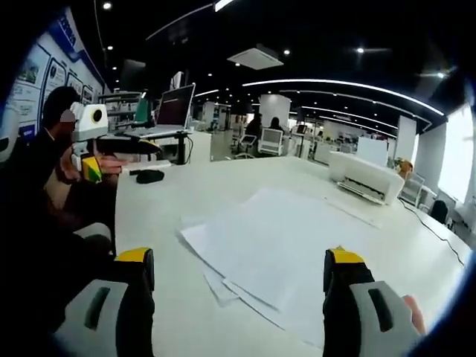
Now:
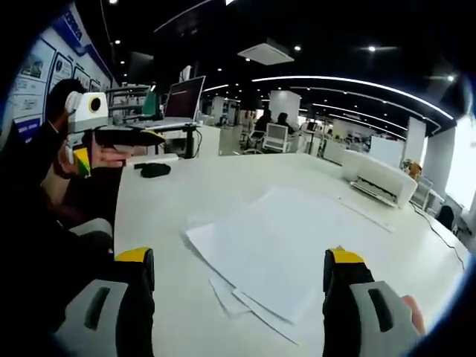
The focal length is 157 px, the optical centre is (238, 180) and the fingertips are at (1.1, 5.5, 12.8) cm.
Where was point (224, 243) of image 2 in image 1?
[216, 240]
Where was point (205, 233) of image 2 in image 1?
[199, 232]
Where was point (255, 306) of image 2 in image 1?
[242, 293]
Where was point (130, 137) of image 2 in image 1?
[128, 146]
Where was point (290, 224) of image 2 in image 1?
[277, 223]
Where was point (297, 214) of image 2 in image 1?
[284, 213]
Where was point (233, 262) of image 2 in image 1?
[224, 256]
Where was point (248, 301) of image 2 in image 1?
[236, 289]
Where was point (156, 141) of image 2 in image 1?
[153, 151]
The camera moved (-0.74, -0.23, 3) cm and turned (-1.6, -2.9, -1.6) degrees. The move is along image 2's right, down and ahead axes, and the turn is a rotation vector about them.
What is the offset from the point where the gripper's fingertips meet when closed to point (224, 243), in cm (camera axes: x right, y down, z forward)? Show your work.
In image 1: (216, 240)
Lens distortion: small
With the camera's turn undone = (216, 240) rotated by (1.6, 2.9, 1.6) degrees = (223, 234)
Parallax in y = 234 - 243 = -9 px, too small to triangulate
Depth by eye ~ 23.8 cm
Right of the camera ~ -2.2 cm
Down from the camera ~ 10.2 cm
Offset = (right, down, depth) - fingertips = (-2.2, 10.2, 23.8) - (1.1, 5.5, 12.8) = (-3.3, 4.7, 11.0) cm
Is that point where the fingertips would close? no
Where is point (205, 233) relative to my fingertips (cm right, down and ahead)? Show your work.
In image 1: (199, 232)
Lens distortion: small
With the camera's turn undone = (199, 232) rotated by (1.6, 2.9, 1.6) degrees = (206, 226)
Parallax in y = 226 - 233 = -7 px, too small to triangulate
Depth by eye ~ 24.8 cm
Right of the camera ~ -5.5 cm
Down from the camera ~ 8.9 cm
Offset = (right, down, depth) - fingertips = (-5.5, 8.9, 24.8) - (1.1, 5.5, 12.8) = (-6.6, 3.4, 12.0) cm
Is that point where the fingertips would close? no
